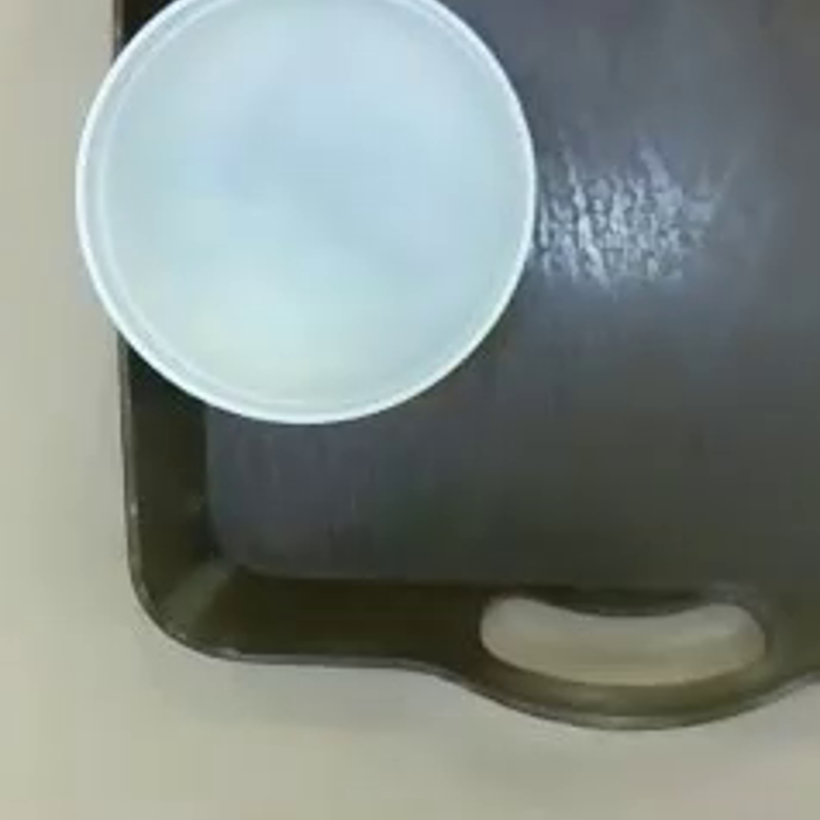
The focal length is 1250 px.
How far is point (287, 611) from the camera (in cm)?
36.5
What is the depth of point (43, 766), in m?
0.402
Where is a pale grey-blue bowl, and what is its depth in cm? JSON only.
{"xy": [308, 191], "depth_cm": 33.9}
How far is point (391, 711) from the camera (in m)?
0.387
